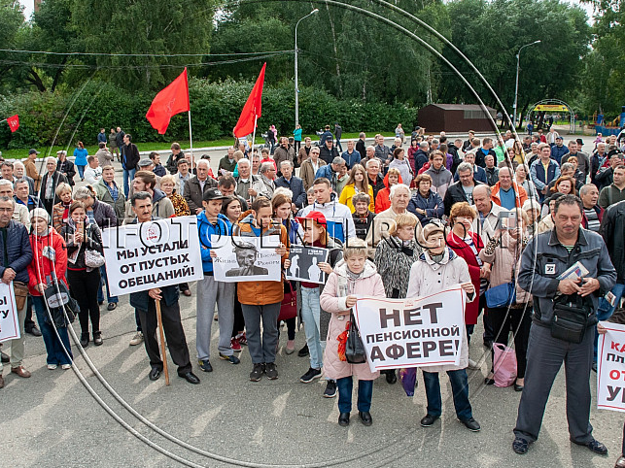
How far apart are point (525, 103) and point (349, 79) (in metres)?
27.5

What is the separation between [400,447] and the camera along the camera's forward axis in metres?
4.61

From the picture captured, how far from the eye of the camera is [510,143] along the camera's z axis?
48.6 feet

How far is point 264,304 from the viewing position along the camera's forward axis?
19.1ft

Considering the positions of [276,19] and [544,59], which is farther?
[544,59]

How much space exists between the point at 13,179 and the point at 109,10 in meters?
3.62

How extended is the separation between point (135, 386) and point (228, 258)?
153 cm

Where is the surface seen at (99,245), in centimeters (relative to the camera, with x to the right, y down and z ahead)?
(-244, 13, 661)

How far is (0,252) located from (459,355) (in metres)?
4.46

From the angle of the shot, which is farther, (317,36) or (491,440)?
(317,36)

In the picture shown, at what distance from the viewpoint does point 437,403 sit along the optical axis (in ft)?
16.1

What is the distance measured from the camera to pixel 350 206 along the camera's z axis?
8851 millimetres

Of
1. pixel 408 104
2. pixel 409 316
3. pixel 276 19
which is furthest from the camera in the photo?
pixel 408 104

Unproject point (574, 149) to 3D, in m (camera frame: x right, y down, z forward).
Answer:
(5.80, -1.88, 13.30)

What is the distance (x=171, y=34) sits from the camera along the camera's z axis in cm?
937

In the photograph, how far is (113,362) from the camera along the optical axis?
20.4 ft

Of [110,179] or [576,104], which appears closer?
[110,179]

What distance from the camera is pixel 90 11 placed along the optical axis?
28.1 ft

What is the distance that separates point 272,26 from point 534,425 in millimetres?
31962

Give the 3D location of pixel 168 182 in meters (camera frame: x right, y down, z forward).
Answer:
(-2.06, -0.75, 8.31)

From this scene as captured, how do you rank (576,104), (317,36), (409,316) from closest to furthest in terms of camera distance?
(409,316)
(317,36)
(576,104)

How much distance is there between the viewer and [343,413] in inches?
194

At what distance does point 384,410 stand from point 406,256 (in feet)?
4.50
